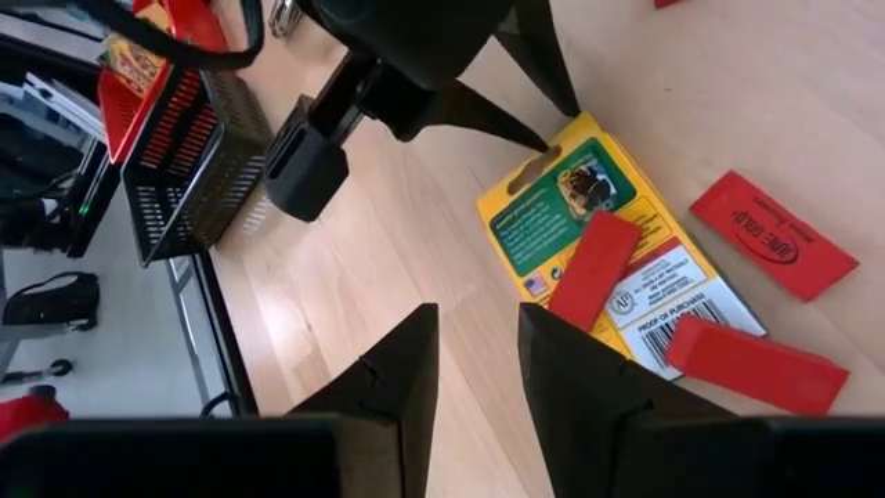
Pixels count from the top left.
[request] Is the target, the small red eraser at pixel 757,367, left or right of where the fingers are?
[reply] Right
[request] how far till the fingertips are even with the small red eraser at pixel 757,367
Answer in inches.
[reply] 1.1 inches
